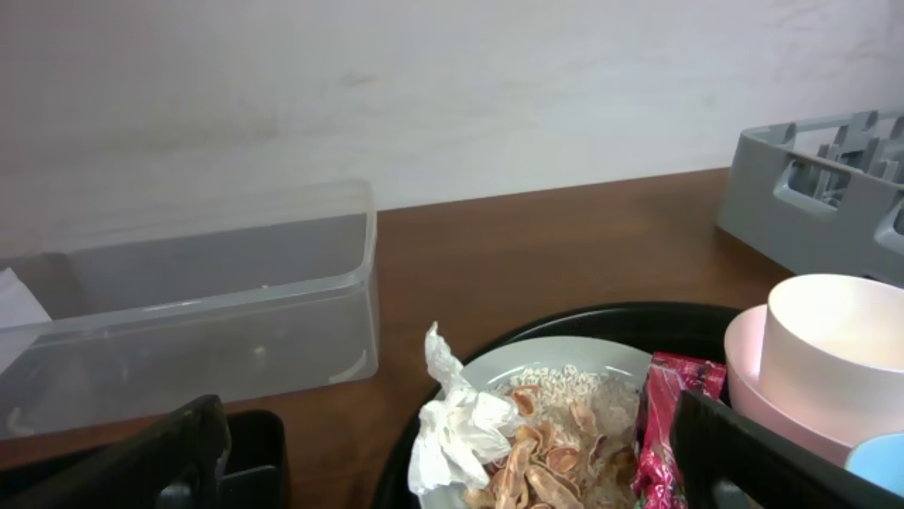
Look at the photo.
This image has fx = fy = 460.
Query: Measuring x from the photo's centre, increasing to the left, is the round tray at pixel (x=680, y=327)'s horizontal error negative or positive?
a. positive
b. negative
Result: b
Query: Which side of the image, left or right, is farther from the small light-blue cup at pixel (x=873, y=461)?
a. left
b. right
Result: a
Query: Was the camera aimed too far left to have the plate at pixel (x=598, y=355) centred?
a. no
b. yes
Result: b
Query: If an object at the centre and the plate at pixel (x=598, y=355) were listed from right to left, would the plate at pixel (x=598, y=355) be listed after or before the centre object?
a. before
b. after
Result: a
